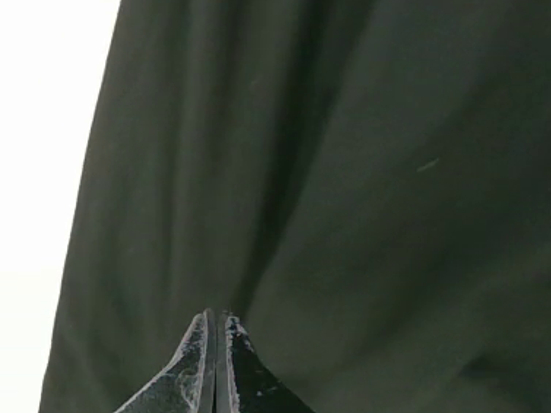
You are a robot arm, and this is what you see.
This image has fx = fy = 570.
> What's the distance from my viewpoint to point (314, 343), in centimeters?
18.1 cm.
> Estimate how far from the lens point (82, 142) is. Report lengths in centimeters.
20.9 cm.
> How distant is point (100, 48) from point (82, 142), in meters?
0.035 m.
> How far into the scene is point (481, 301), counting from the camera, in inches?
6.3 in.
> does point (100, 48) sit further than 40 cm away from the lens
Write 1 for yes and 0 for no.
0
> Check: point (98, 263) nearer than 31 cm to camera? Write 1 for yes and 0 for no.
1
